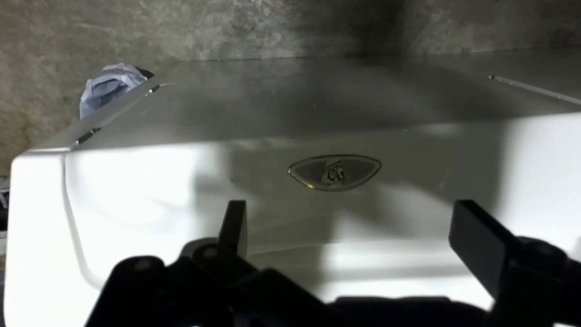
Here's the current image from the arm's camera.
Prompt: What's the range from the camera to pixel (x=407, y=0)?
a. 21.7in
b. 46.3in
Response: b

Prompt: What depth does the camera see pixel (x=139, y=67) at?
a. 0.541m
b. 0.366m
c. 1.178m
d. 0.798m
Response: c

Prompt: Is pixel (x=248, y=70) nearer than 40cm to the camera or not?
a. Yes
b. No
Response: b

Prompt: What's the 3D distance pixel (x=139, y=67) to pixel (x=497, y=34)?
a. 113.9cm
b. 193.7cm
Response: a

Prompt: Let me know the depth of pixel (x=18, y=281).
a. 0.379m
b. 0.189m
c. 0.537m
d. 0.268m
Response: a

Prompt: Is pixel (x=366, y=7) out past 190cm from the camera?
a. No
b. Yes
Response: a

